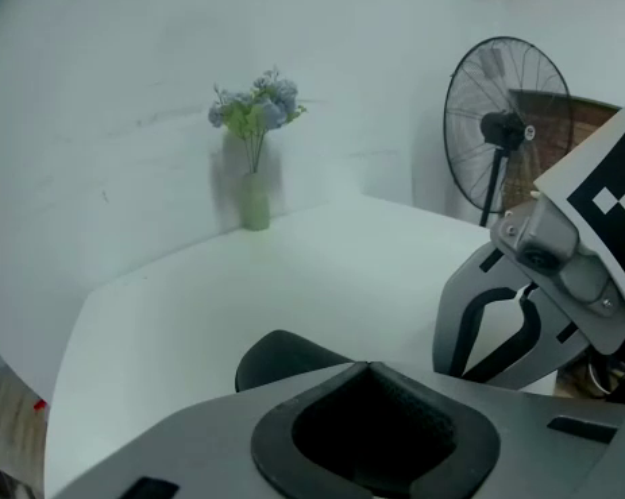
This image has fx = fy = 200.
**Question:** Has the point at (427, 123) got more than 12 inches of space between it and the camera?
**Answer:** yes

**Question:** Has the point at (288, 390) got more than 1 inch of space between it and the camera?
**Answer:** yes

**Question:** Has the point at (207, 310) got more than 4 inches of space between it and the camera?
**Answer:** yes

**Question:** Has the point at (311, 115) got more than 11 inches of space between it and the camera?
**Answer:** yes

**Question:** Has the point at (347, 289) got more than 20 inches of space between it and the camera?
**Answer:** no

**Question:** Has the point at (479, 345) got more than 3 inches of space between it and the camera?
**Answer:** yes

